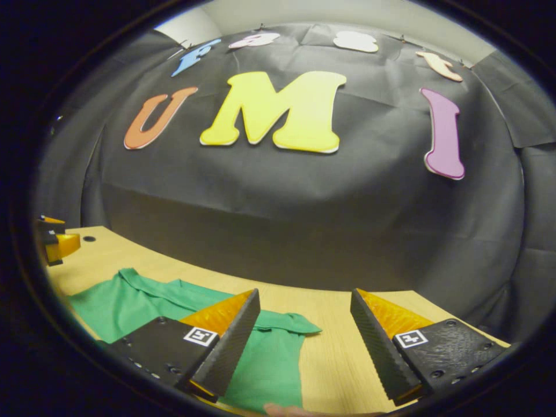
- Judging by depth only, is point <442, 274> nearer to the viewer than point <190, 111>?
A: Yes B: No
- A
- Judging by depth only, is point <228, 159> nearer to the viewer than point <174, 282>?
A: Yes B: No
- B
- Depth of point <433, 123> from the viewer?
A: 6.6 in B: 21.9 in C: 12.0 in D: 3.6 in
- C
- Could you tell me how far apart point <190, 111> and point <433, 123> really are?
A: 27.6 in B: 47.3 in C: 139.0 in D: 81.1 in
- A
- Would you say point <424, 212> lies more than 20 in from where the camera is?
A: No B: Yes
- A
